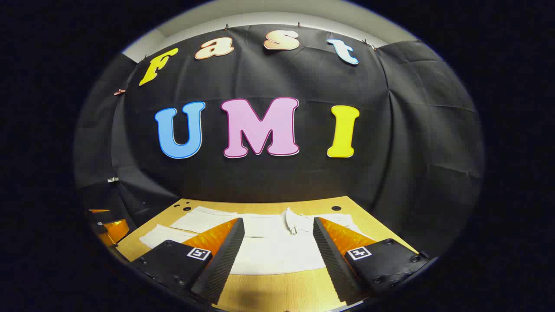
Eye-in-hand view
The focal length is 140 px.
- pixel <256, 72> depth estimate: 0.54 metres
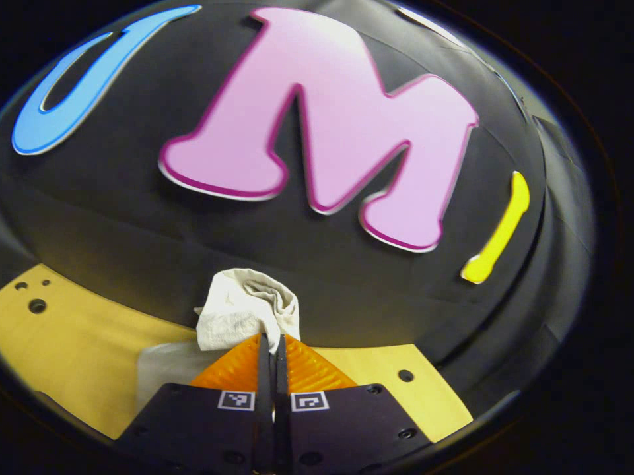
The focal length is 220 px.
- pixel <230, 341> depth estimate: 0.13 metres
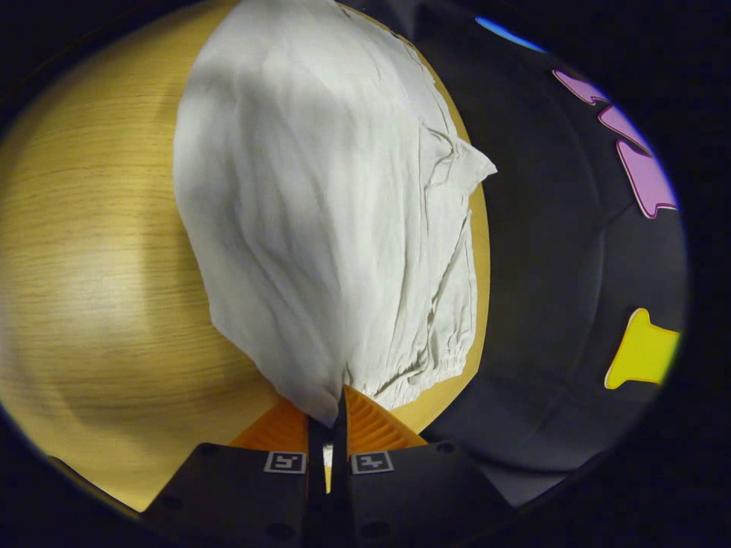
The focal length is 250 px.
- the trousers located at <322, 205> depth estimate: 0.13 metres
